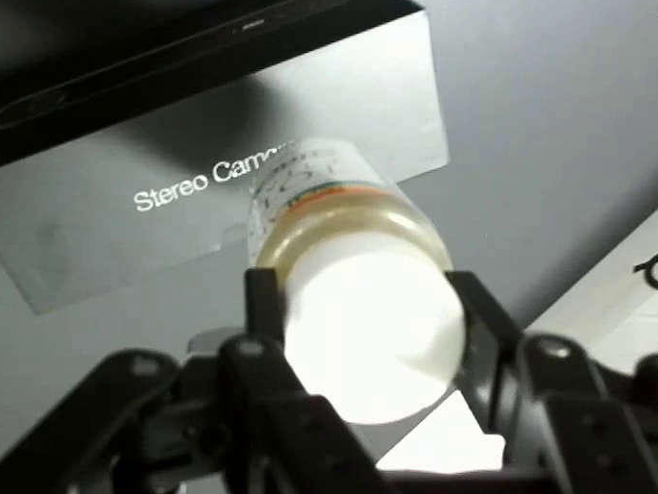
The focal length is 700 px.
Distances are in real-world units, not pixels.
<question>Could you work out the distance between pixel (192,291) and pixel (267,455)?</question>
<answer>14.5 in.</answer>
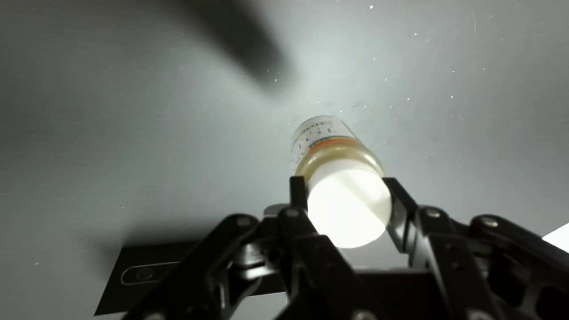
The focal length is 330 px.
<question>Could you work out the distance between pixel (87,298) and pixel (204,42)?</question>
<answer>15.2 in.</answer>
